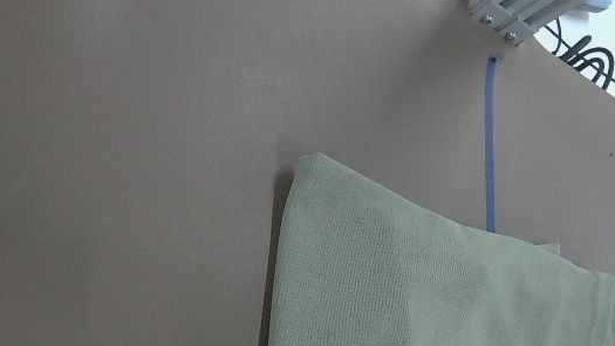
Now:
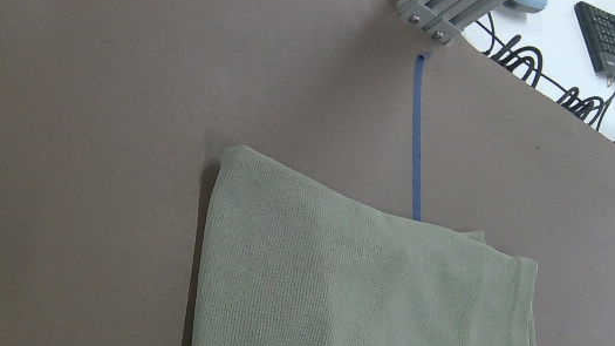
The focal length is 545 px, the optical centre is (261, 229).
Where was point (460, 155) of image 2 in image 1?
[534, 163]
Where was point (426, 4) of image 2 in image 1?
[501, 3]
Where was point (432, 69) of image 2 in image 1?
[504, 72]
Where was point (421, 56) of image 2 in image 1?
[492, 58]
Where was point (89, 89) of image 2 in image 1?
[164, 94]
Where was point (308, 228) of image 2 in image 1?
[383, 240]
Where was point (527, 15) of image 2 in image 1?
[589, 15]
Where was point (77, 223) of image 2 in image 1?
[153, 234]
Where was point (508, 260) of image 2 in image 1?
[585, 275]
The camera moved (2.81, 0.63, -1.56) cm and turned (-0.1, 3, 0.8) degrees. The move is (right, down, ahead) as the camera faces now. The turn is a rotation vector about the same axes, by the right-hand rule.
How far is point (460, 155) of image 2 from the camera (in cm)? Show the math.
Same point in image 1: (534, 163)
Lens distortion: small
Corrected for the turn = (534, 163) rotated by (0.1, -3, -0.8) degrees = (498, 160)
Shift in x = 498 - 460 = 38 px
Pixels from centre = 498 - 261 = 237 px
Depth = (focal length × move right - pixels from centre × move ahead) / shift = (545 × 2.81 - 237 × (-1.56)) / 38 = (1531.45 - (-369.72)) / 38 = 1901.17 / 38 = 50.0 cm
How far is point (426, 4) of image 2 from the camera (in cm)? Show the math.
Same point in image 1: (501, 3)
Lens distortion: small
Corrected for the turn = (501, 3) rotated by (0.1, -3, -0.8) degrees = (465, 4)
Shift in x = 465 - 426 = 39 px
Pixels from centre = 465 - 261 = 204 px
Depth = (focal length × move right - pixels from centre × move ahead) / shift = (545 × 2.81 - 204 × (-1.56)) / 39 = (1531.45 - (-318.24)) / 39 = 1849.69 / 39 = 47.4 cm
